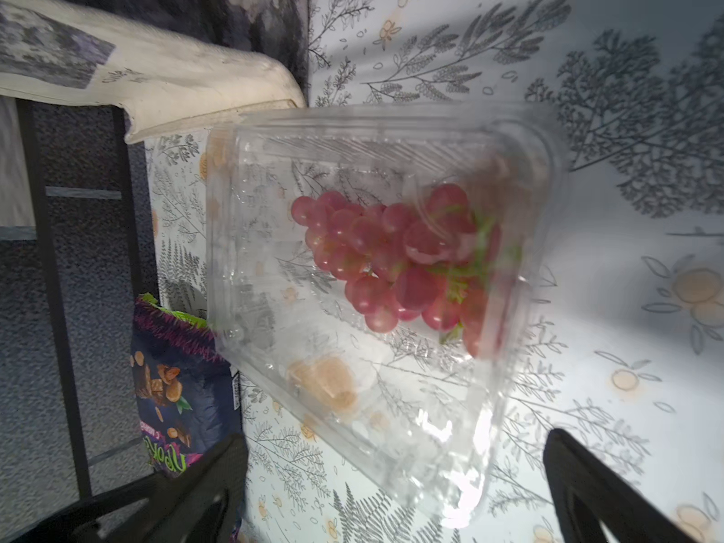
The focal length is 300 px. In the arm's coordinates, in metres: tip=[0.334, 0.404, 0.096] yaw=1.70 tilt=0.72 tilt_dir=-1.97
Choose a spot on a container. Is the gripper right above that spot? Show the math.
Container: pixel (401, 400)
Where the gripper would land: (486, 362)
Error right in the image ≈ -0.053 m
Error up in the image ≈ -0.036 m
Image right, in the arm's axes = (cos(yaw), sin(yaw)) = (cos(1.70), sin(1.70)) = (-0.129, 0.992)
Image up, in the arm's axes = (-sin(yaw), cos(yaw)) = (-0.992, -0.129)
Move = error right · image right + error up · image up = -0.053 · (-0.129, 0.992) + (-0.036) · (-0.992, -0.129) = (0.043, -0.048) m
New position = tip + move = (0.334, 0.404) + (0.043, -0.048) = (0.377, 0.356) m
Length of the move = √(0.043² + (-0.048)²) = 0.064 m
Lined up (within 0.02 m)? 0.064 ≥ 0.02, so no
